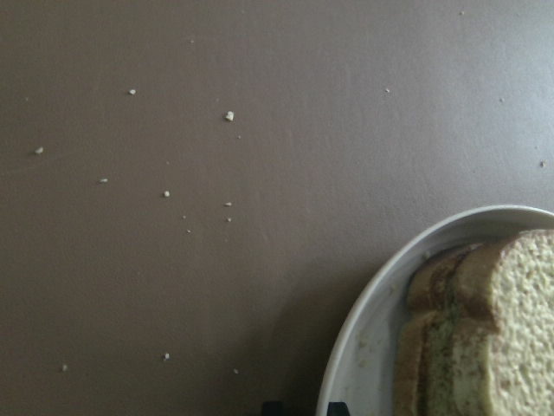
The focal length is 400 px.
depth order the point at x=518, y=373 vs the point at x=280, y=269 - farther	The point at x=280, y=269.
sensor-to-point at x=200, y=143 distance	16.8cm.
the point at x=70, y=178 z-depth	15.1cm.
